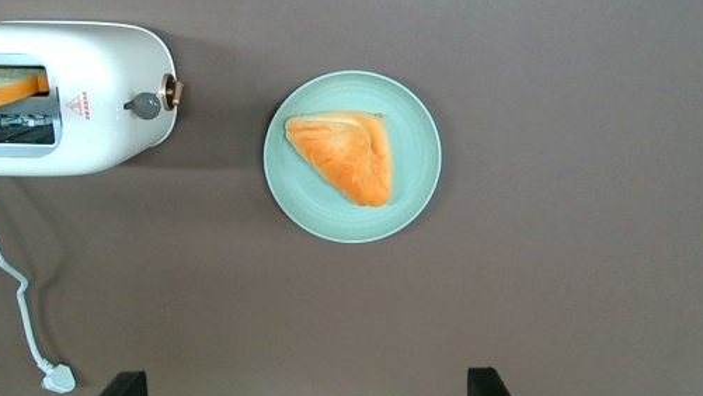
> how far to the button at (146, 104) from the fingertips
0.377 metres.
> Need the left-right offset of the red triangle sticker at (89, 104) wrt the fingertips.
0.209 metres left.
> How far away along the pointing direction is the red triangle sticker at (89, 104) from the gripper fingertips?
Around 0.310 metres forward.
> From the wrist camera's point of view, how high or low is the red triangle sticker at (89, 104) relative to the gripper's aim?
Offset is 0.076 metres up.
